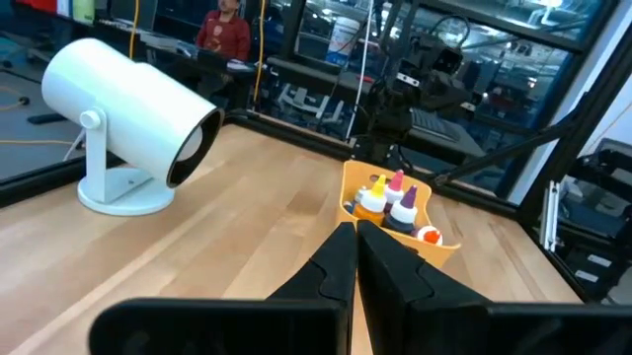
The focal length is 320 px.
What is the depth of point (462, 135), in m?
1.182
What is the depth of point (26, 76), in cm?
281.5
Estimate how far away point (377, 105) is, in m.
0.681
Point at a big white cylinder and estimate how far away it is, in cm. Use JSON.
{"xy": [156, 112], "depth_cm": 31.5}
